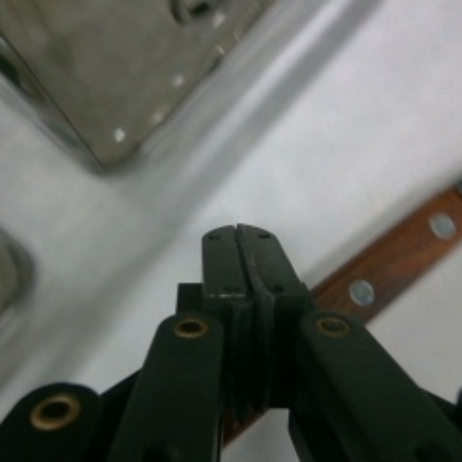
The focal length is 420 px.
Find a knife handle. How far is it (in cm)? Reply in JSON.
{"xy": [368, 283], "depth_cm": 9.5}
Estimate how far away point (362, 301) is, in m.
0.094
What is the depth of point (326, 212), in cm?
11.6
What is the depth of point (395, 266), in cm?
9.6
